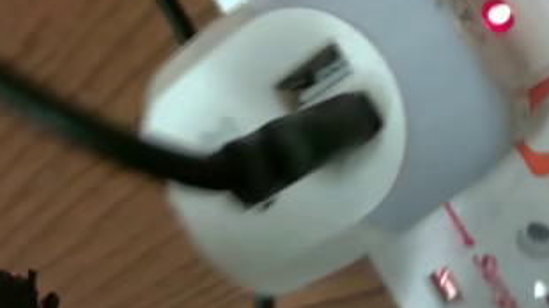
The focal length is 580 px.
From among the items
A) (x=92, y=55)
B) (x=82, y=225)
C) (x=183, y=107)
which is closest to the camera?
(x=183, y=107)

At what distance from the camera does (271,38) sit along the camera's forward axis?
9.1 cm

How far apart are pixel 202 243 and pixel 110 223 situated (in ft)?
0.356

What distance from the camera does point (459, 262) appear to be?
120 millimetres

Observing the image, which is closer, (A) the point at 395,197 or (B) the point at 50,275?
(A) the point at 395,197

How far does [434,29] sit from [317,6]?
18mm

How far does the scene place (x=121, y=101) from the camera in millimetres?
194

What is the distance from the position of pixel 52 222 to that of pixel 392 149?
179 mm

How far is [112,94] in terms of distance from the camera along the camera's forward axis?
0.642 ft

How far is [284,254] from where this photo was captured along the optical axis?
0.103m

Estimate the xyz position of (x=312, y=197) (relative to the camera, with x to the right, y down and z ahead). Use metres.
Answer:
(0.006, 0.007, 0.095)

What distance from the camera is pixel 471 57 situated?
8.1cm

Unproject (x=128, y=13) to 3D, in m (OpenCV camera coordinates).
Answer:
(-0.046, -0.045, 0.183)

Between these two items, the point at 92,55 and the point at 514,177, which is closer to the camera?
the point at 514,177

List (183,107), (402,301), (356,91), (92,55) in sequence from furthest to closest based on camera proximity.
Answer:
(92,55), (402,301), (183,107), (356,91)

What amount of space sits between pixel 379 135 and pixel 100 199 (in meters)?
0.150

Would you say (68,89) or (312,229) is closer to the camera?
(312,229)

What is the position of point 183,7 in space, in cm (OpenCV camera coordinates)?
(-2.7, -4.4, 17.1)

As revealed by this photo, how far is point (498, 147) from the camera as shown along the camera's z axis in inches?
3.36

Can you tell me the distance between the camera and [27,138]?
22.5 cm

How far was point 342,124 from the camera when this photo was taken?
0.255ft

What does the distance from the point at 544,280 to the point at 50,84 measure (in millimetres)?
172

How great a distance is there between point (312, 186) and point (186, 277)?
11.8 cm
